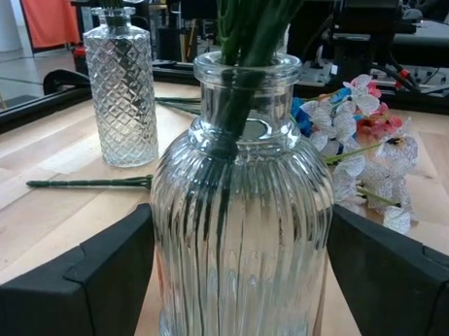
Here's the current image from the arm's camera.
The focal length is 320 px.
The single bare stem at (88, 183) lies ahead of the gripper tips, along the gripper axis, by 14.3cm.
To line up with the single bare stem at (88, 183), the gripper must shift left.
